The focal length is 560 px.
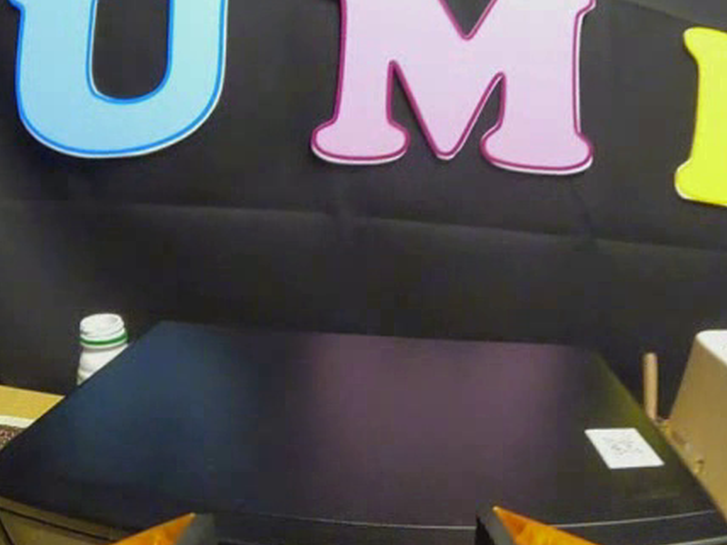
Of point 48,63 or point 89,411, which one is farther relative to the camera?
point 48,63

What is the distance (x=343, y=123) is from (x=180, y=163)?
8.42 inches

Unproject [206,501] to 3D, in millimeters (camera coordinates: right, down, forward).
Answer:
(-60, 100, 189)

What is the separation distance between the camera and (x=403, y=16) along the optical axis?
25.32 inches

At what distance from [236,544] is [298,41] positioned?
65.2cm

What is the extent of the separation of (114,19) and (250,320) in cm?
50.3

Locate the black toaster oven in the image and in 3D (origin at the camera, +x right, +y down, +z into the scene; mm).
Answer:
(342, 445), at (-9, 88, 236)

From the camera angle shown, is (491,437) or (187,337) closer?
(491,437)

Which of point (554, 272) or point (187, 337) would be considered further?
point (554, 272)

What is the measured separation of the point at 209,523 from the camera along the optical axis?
13.6 cm

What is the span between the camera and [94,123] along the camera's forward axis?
2.107ft

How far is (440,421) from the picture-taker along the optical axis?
26.0cm

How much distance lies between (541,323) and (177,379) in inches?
22.50

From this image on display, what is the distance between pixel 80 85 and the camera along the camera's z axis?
0.627 m

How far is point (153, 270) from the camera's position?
0.695m

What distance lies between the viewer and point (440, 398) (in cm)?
28.4

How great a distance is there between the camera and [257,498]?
19.4 centimetres

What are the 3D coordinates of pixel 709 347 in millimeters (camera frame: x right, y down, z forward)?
(343, 82, 473)
